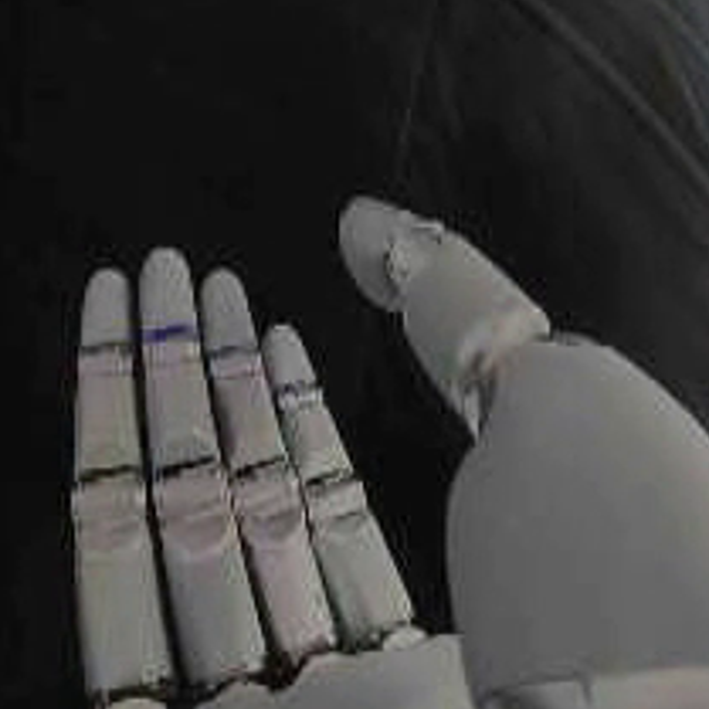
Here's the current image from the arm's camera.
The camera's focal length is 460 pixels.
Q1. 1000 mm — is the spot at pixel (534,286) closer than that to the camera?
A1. yes

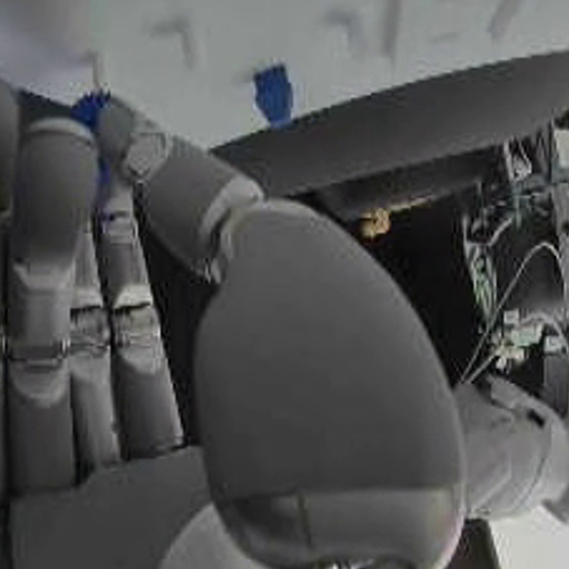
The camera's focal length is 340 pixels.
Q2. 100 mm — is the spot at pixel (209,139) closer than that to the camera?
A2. no

